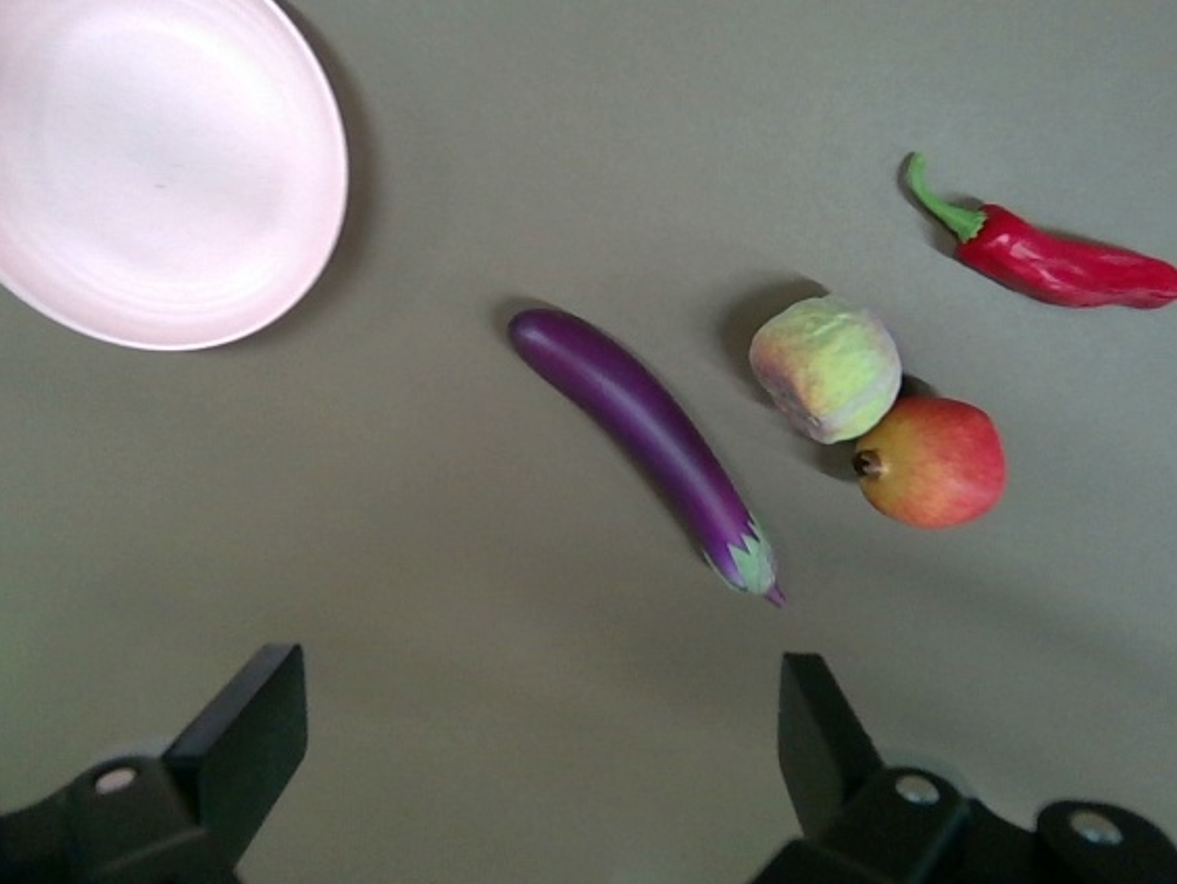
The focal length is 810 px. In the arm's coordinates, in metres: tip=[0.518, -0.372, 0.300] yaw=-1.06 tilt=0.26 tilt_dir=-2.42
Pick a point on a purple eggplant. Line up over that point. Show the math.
Purple eggplant: pixel (584, 363)
Going straight down, the gripper lands at: (542, 339)
Gap right in the image: about 0.021 m
Gap up in the image: about -0.013 m
Image right, in the arm's axes = (cos(yaw), sin(yaw)) = (cos(-1.06), sin(-1.06)) = (0.489, -0.872)
Image up, in the arm's axes = (-sin(yaw), cos(yaw)) = (0.872, 0.489)
Move = gap right * image right + gap up * image up = 0.021 * (0.489, -0.872) + (-0.013) * (0.872, 0.489) = (-0.001, -0.025) m
New position = tip + move = (0.518, -0.372) + (-0.001, -0.025) = (0.517, -0.397) m
Distance to move = sqrt((-0.001)^2 + (-0.025)^2) = 0.025 m
Lined up before moving (within 0.02 m)? 0.025 >= 0.02, so no
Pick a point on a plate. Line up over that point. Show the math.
Plate: pixel (136, 144)
Going straight down, the gripper lands at: (542, 339)
Gap right in the image: about -0.195 m
Gap up in the image: about 0.100 m
Image right, in the arm's axes = (cos(yaw), sin(yaw)) = (cos(-1.06), sin(-1.06)) = (0.489, -0.872)
Image up, in the arm's axes = (-sin(yaw), cos(yaw)) = (0.872, 0.489)
Move = gap right * image right + gap up * image up = -0.195 * (0.489, -0.872) + 0.100 * (0.872, 0.489) = (-0.008, 0.219) m
New position = tip + move = (0.518, -0.372) + (-0.008, 0.219) = (0.510, -0.153) m
Distance to move = sqrt((-0.008)^2 + 0.219^2) = 0.219 m
Lined up before moving (within 0.02 m)? 0.219 >= 0.02, so no
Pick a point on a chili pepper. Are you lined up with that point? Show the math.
Chili pepper: pixel (1030, 259)
Going straight down, the gripper lands at: (542, 339)
Gap right in the image: about 0.255 m
Gap up in the image: about 0.034 m
Image right, in the arm's axes = (cos(yaw), sin(yaw)) = (cos(-1.06), sin(-1.06)) = (0.489, -0.872)
Image up, in the arm's axes = (-sin(yaw), cos(yaw)) = (0.872, 0.489)
Move = gap right * image right + gap up * image up = 0.255 * (0.489, -0.872) + 0.034 * (0.872, 0.489) = (0.154, -0.206) m
New position = tip + move = (0.518, -0.372) + (0.154, -0.206) = (0.672, -0.578) m
Distance to move = sqrt(0.154^2 + (-0.206)^2) = 0.257 m
Lined up (within 0.02 m)? 0.257 >= 0.02, so no
